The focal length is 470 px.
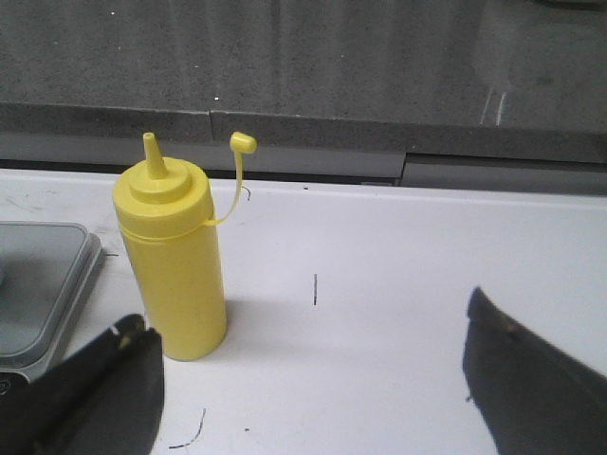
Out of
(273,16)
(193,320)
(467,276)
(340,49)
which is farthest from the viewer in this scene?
(273,16)

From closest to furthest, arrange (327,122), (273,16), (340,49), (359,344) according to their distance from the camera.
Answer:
(359,344), (327,122), (340,49), (273,16)

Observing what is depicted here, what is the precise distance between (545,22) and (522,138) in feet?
1.218

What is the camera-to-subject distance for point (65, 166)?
0.578 m

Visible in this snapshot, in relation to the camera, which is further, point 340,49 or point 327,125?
point 340,49

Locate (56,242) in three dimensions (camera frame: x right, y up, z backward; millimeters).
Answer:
(-224, -23, -432)

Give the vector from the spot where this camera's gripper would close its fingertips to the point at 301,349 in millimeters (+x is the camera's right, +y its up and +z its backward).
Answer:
(-3, -82, -284)

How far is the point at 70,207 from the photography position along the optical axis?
1.721 feet

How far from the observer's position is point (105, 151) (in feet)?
1.837

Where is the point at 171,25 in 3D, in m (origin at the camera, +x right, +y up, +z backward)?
(-0.189, 0.280, -0.688)

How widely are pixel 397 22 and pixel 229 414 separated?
2.055 ft

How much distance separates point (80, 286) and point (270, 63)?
1.176 ft

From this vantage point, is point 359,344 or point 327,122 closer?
point 359,344

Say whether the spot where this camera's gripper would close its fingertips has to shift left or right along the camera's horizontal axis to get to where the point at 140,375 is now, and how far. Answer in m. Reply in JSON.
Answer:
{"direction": "left", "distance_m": 0.038}

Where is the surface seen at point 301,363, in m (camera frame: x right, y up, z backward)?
(0.000, -0.123, -0.391)

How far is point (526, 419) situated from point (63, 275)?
0.402 m

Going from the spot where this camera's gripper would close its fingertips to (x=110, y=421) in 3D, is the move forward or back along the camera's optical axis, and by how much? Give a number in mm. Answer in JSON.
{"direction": "back", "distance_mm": 26}

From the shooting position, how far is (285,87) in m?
0.556

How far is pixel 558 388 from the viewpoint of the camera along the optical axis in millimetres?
77

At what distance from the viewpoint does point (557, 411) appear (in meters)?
0.077

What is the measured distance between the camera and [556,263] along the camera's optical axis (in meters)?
0.486

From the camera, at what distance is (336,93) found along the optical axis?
0.550 m

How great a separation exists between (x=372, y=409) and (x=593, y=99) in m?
0.455

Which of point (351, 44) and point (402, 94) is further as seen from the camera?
point (351, 44)

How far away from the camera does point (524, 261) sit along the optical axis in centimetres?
48.8

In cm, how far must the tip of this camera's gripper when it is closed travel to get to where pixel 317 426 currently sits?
26.8

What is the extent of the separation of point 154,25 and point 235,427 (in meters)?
0.574
